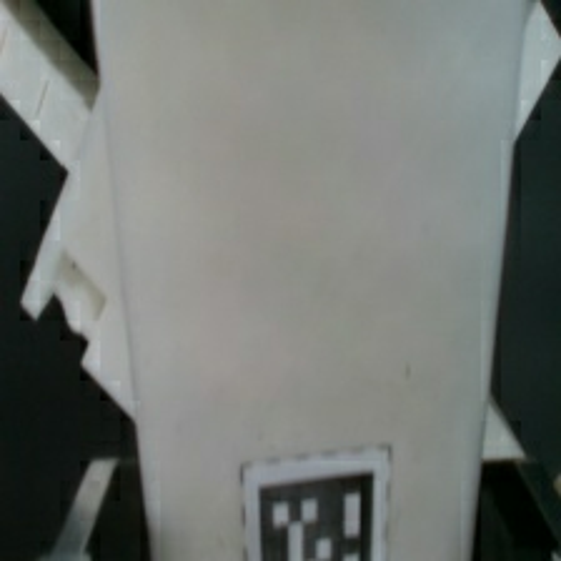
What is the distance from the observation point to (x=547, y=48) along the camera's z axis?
0.618 feet

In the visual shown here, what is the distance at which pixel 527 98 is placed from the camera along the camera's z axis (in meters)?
0.19

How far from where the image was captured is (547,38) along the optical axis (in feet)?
0.62
